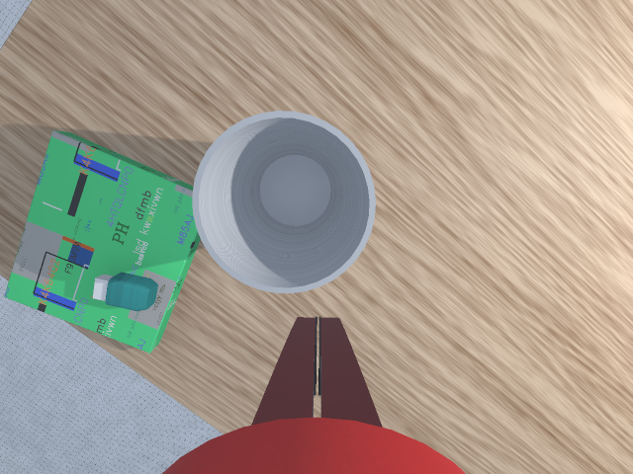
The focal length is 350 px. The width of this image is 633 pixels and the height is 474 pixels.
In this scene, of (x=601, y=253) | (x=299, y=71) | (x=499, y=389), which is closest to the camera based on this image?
(x=299, y=71)

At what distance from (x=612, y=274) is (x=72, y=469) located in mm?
1916

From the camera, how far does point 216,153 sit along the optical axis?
0.163 m

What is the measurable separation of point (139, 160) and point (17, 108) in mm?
95

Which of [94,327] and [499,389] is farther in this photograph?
[499,389]

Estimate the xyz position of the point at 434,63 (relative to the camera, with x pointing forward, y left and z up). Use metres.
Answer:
(0.256, -0.087, 0.128)

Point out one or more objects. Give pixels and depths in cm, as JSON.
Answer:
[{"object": "cup", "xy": [284, 201], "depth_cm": 27.2}, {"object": "box", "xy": [103, 234], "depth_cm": 25.9}, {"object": "plug", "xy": [126, 290], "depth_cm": 24.6}]

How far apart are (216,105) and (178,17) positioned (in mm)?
64

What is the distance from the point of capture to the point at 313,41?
0.829ft

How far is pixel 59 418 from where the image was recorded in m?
1.375

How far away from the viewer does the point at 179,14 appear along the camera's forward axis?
0.814ft

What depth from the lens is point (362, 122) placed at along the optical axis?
264mm

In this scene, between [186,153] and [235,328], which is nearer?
[186,153]

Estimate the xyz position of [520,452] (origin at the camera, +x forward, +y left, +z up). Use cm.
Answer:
(32.4, -19.0, -20.1)

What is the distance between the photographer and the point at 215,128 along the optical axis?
0.264 meters

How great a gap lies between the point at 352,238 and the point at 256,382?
0.192 meters

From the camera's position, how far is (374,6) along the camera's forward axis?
24.9cm

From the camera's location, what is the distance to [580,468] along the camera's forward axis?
329 mm
